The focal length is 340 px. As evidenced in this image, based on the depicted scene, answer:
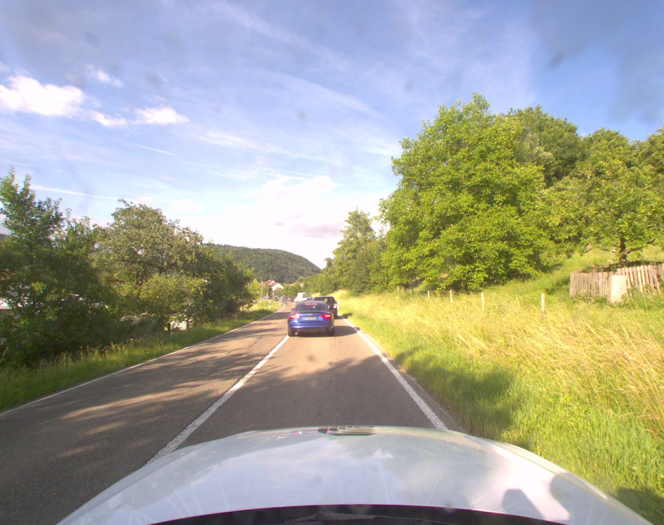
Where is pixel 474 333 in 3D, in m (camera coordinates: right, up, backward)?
(3.34, -1.63, -7.82)

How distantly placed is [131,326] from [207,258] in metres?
9.81

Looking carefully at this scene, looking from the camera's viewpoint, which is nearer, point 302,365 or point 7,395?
point 7,395

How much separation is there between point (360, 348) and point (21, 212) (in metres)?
9.85

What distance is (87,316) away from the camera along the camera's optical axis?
9717mm

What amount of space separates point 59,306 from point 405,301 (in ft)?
66.2

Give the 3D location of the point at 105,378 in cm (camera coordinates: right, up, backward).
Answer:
(-455, -230, -687)

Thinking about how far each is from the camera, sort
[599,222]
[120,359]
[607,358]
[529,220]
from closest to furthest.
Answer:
[607,358] → [120,359] → [599,222] → [529,220]

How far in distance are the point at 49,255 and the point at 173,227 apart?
37.4 ft

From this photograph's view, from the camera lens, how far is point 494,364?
226 inches

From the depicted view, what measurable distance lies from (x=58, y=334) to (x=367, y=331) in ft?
33.9

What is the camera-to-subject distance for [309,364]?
770 centimetres

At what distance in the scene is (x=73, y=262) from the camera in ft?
32.1

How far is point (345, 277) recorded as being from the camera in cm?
5634

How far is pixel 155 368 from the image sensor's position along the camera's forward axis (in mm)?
7745

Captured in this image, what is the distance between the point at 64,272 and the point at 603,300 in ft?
52.9

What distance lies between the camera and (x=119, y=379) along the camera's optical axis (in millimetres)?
6628

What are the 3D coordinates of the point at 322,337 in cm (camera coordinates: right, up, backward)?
(-33, -282, -1288)

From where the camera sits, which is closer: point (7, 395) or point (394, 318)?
point (7, 395)

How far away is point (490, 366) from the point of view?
5972mm

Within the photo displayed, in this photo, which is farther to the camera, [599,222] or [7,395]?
[599,222]

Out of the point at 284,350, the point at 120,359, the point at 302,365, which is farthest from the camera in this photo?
the point at 284,350

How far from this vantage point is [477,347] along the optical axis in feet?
24.8
